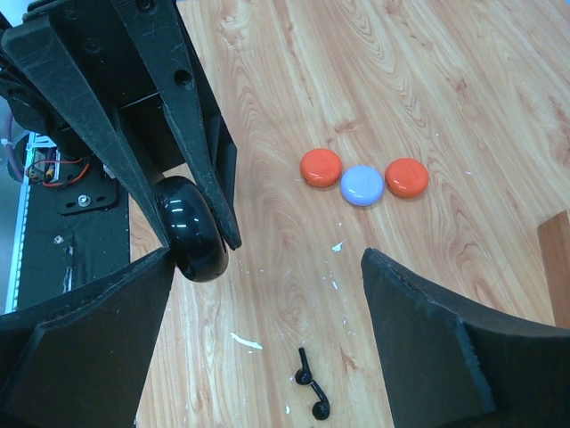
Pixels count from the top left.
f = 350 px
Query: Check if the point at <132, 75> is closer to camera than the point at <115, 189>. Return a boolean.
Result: True
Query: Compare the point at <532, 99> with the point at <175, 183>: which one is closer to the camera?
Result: The point at <175, 183>
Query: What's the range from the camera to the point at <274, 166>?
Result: 16.9 inches
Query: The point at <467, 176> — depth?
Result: 16.5 inches
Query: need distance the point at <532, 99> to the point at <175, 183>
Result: 20.7 inches
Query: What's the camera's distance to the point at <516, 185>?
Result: 16.2 inches
